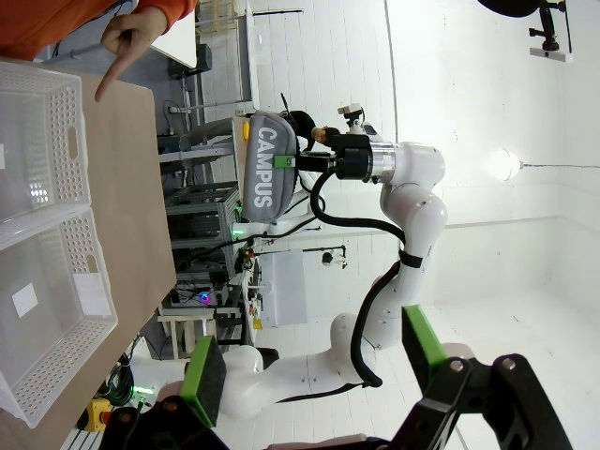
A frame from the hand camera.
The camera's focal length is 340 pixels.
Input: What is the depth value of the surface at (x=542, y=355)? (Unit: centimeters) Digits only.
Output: 278.4
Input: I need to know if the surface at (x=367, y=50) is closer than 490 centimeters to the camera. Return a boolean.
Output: true
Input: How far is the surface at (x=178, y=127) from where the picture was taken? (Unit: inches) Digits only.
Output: 126.8
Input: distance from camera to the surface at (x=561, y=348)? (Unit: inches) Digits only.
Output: 109.0
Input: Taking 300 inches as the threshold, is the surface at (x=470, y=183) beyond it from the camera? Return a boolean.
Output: false
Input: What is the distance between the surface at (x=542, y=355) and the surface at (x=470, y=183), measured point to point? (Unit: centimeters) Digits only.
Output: 221.7
